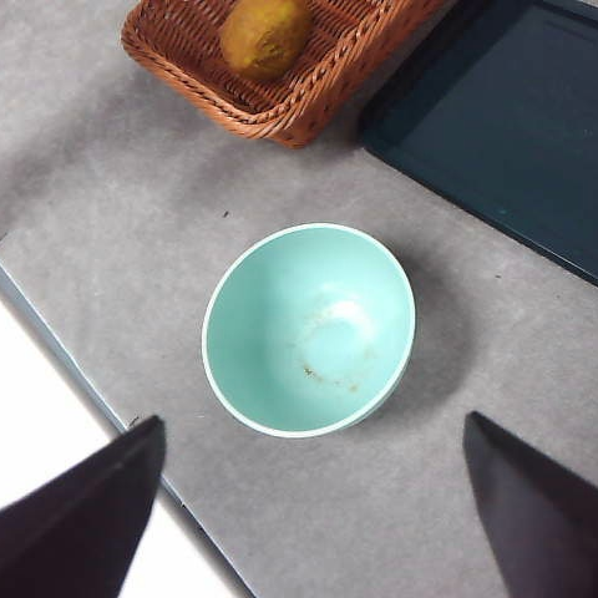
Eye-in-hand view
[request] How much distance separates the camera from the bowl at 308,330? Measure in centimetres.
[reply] 35.6 cm
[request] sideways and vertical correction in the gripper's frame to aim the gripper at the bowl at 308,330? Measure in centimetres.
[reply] left: 0.4 cm; down: 7.6 cm
